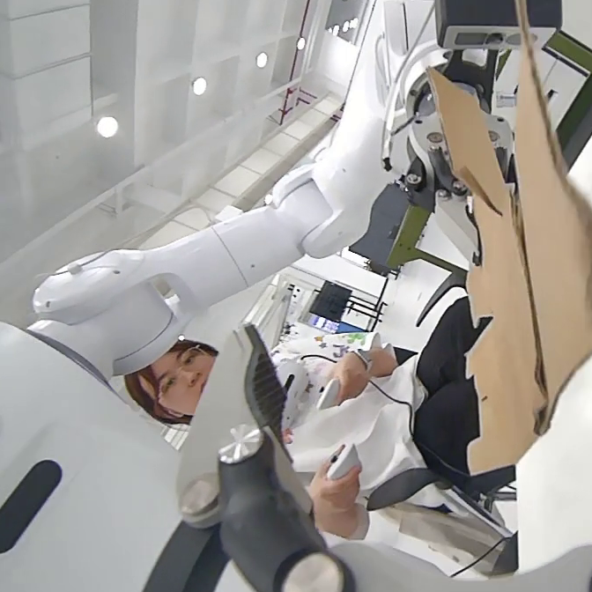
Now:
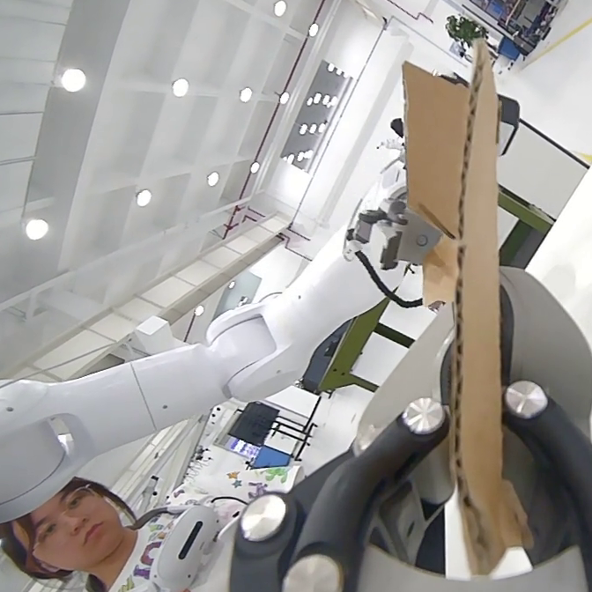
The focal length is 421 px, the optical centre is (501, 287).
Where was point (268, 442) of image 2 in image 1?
[344, 319]
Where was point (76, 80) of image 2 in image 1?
out of view
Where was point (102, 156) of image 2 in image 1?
[154, 44]
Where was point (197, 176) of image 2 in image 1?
[246, 58]
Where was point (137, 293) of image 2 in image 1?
[210, 184]
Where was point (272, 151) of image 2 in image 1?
[316, 22]
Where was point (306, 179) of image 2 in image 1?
[354, 52]
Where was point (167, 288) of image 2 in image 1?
[236, 178]
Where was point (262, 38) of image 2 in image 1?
out of view
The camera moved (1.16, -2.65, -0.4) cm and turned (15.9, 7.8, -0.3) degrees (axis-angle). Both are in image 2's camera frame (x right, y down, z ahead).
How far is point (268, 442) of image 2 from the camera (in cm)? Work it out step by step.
Same point in image 1: (344, 319)
Lens distortion: too large to triangulate
Estimated depth ≈ 398.5 cm
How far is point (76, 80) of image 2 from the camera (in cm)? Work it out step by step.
Same point in image 1: out of view, so can't triangulate
Estimated depth ≈ 337.1 cm
